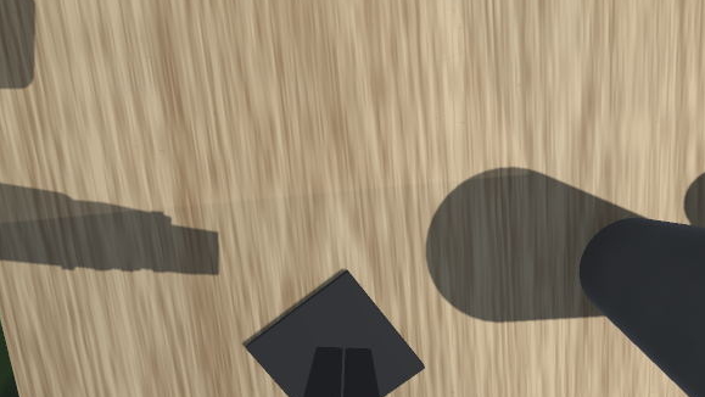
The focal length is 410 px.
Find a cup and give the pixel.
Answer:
(672,301)

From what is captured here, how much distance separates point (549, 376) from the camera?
0.226m

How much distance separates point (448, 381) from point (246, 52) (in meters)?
0.203

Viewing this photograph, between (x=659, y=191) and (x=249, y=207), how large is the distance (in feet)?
0.691

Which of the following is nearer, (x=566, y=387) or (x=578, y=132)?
(x=578, y=132)

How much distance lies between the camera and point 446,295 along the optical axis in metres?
0.217

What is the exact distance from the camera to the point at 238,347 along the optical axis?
0.219 m

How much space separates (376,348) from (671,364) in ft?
0.409

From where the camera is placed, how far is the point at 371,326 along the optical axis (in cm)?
21.5

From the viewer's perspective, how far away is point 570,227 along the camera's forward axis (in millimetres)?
212

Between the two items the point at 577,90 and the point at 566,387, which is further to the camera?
the point at 566,387

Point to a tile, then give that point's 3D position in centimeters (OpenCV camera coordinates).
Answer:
(334,325), at (-1.0, 6.7, 21.4)

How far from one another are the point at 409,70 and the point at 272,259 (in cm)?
11.8

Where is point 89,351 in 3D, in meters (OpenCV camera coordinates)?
(-0.142, 0.082, 0.218)

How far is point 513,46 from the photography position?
19.6cm

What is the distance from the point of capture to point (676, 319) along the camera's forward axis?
0.474 feet

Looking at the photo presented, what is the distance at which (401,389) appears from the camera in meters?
0.226

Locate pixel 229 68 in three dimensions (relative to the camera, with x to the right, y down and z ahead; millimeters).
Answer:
(-60, -63, 195)
